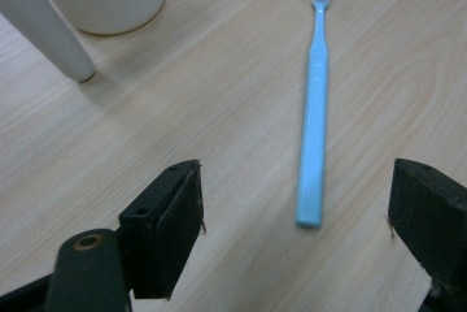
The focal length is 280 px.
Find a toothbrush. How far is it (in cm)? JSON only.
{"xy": [313, 122], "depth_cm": 15.8}
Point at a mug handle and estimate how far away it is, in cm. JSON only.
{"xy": [49, 39], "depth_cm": 13.9}
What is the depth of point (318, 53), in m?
0.180
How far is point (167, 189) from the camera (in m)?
0.076
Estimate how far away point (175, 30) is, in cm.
19.3
